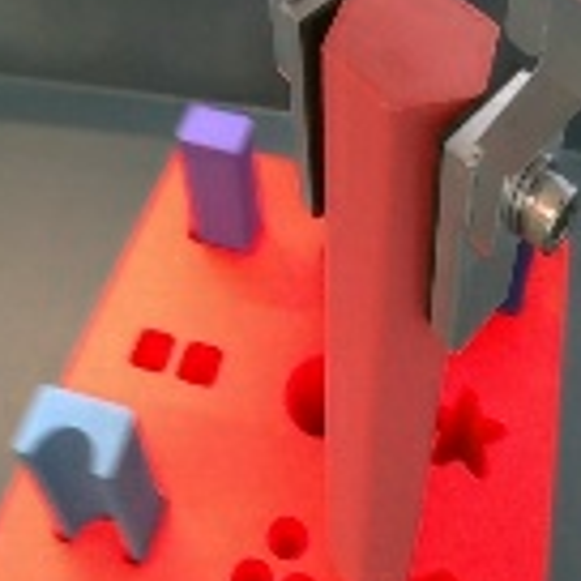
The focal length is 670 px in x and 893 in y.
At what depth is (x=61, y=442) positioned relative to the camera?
25.9 centimetres

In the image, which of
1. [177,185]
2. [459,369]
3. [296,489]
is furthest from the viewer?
[177,185]

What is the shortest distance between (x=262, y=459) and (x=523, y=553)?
118 millimetres

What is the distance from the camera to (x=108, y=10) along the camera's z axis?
502 millimetres

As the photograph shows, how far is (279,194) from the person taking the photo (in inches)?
15.24

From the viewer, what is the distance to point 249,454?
0.30 metres

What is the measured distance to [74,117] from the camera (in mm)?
512

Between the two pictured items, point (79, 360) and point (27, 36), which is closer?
point (79, 360)

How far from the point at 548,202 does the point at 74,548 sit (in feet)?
0.77

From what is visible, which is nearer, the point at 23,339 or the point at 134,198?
the point at 23,339

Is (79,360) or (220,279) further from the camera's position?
(220,279)

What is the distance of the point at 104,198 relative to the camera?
1.533ft

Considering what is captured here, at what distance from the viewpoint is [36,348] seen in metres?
0.41

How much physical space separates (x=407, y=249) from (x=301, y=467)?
16.9cm

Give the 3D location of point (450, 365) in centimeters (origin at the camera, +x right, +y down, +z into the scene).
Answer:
(7.8, 2.7, 31.9)

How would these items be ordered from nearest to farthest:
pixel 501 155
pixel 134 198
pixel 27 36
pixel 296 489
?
pixel 501 155
pixel 296 489
pixel 134 198
pixel 27 36

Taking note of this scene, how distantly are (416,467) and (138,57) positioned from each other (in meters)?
0.39

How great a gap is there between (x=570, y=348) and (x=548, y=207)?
29.4cm

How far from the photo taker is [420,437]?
0.19 m

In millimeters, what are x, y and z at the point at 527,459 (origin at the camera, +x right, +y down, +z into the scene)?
(108, 57, 289)

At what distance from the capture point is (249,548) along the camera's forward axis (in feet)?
0.91

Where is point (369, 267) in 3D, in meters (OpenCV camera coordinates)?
(0.018, -0.004, 0.147)

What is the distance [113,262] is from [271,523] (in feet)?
0.67
